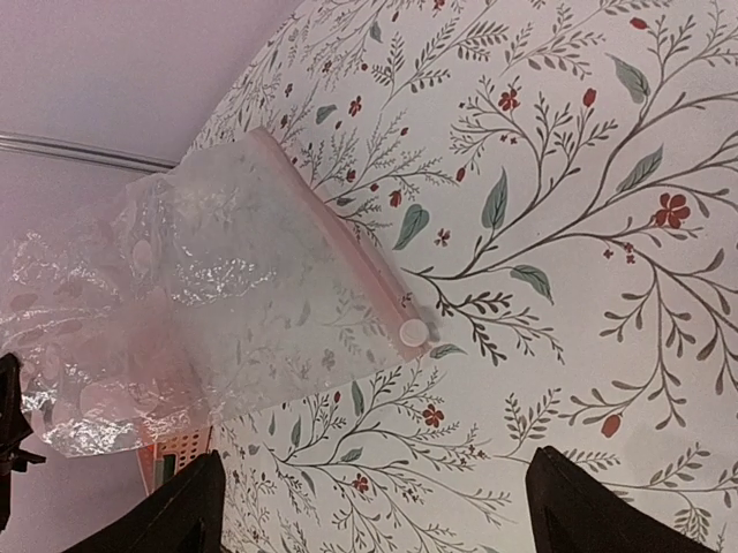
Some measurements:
> If you want to line up with the small white knob @ (413, 331), is it a left or a right move?
Right
> How much farther forward along the gripper's pointing direction is the small white knob @ (413, 331) than the fingertips? Measure in centimeters.
Roughly 12.4 cm
